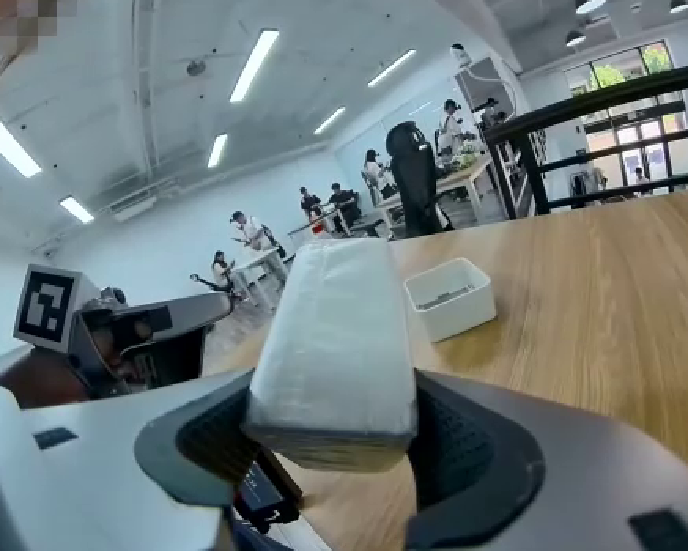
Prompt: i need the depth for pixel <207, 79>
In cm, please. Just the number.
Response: 263

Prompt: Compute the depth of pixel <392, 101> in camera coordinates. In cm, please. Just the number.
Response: 455

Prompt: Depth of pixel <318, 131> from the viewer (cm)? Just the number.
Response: 554

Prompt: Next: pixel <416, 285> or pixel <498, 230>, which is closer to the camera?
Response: pixel <416, 285>

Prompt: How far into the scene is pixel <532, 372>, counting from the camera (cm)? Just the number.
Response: 24

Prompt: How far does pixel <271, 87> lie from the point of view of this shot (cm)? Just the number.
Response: 371

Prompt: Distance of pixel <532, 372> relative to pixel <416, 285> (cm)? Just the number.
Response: 25

